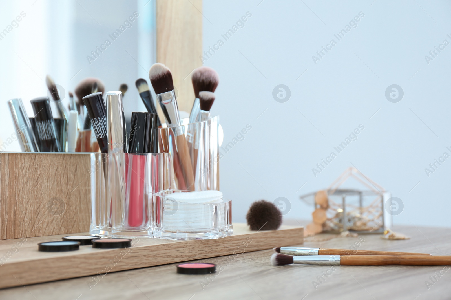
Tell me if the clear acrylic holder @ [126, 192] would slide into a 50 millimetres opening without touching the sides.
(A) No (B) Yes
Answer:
A
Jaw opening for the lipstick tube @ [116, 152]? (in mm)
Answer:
15 millimetres
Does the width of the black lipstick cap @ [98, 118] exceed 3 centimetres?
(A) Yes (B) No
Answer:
B
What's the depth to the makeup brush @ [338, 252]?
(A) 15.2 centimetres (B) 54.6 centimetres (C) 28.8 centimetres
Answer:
B
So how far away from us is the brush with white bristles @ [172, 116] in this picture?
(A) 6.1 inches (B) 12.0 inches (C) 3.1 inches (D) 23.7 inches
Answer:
D
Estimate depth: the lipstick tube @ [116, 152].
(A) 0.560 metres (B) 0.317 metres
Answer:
A
